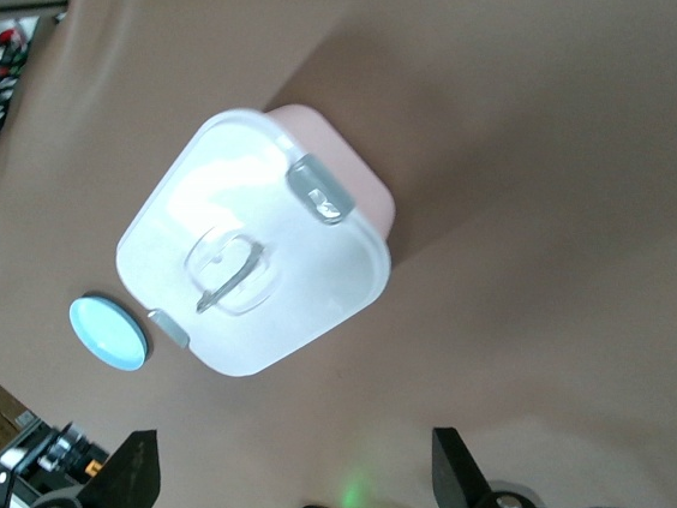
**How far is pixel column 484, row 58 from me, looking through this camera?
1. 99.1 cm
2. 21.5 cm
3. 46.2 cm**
3

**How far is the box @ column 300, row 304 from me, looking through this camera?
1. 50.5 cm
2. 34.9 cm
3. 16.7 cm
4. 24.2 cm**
1

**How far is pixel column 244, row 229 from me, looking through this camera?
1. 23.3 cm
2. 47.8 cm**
2

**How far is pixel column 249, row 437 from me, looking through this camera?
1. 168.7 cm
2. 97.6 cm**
2

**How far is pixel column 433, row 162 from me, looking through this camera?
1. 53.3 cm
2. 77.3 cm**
1

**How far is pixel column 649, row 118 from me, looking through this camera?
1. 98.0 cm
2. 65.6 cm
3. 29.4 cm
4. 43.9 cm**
4

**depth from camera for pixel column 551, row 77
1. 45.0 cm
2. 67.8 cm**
1

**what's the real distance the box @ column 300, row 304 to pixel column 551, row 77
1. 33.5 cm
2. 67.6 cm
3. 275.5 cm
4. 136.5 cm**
1

